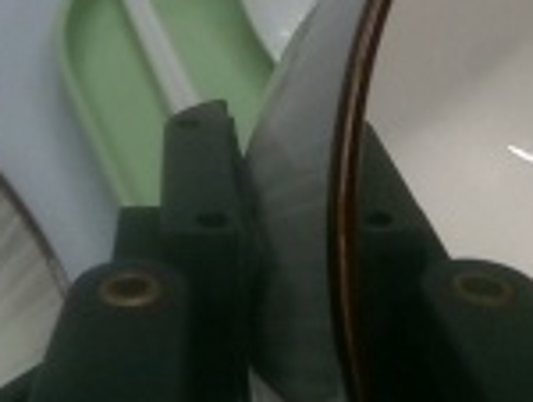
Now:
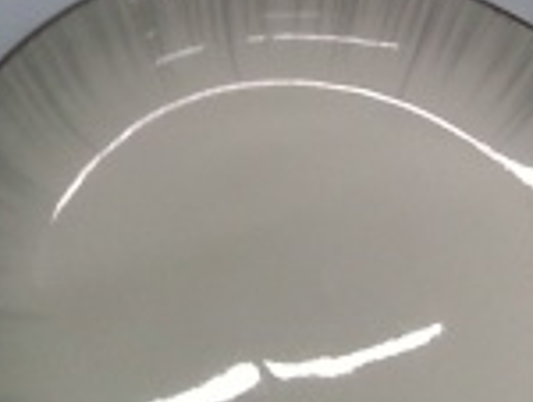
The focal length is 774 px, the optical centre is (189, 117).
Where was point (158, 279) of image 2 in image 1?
out of view
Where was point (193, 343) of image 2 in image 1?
out of view
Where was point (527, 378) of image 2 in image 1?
out of view
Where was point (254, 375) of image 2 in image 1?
out of view
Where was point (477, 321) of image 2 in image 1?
out of view
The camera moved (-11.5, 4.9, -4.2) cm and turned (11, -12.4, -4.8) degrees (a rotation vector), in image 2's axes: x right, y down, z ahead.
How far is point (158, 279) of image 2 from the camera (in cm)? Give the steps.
Match in image 1: out of view, so can't triangulate
Estimated depth: about 18.4 cm
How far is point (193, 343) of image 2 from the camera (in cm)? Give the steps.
Match in image 1: out of view, so can't triangulate
Estimated depth: about 17.6 cm
